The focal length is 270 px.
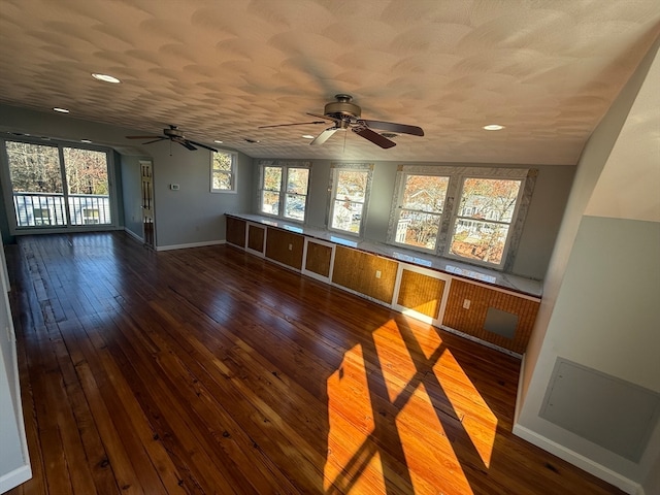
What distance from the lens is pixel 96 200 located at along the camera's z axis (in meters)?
7.42

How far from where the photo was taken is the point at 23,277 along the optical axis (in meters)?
4.17

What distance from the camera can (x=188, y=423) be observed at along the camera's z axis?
6.50 ft

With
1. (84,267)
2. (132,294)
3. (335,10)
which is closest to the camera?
(335,10)

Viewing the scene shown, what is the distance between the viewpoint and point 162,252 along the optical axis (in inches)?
236

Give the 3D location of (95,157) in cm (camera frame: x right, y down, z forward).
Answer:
(-617, -237, 715)

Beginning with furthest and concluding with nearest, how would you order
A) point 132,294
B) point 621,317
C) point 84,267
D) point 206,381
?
1. point 84,267
2. point 132,294
3. point 206,381
4. point 621,317

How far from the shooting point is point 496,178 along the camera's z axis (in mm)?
3750

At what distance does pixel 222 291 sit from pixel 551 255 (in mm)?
4550

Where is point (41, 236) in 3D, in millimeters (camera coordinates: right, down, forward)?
(-6881, -258, 6496)

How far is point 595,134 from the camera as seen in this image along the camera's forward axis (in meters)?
2.06

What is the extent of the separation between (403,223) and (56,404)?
4.54m

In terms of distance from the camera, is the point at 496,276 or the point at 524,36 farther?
the point at 496,276

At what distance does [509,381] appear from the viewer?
2830mm

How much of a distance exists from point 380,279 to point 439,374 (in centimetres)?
174

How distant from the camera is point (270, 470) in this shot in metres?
1.72

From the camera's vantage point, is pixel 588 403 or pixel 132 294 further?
pixel 132 294

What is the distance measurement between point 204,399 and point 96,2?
2.54m

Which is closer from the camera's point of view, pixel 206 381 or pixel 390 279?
pixel 206 381

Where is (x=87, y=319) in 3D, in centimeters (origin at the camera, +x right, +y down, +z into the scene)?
(-284, 84, 319)

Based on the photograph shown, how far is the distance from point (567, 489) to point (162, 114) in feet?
17.6

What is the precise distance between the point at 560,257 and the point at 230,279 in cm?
449

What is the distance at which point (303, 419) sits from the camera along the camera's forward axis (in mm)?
2117
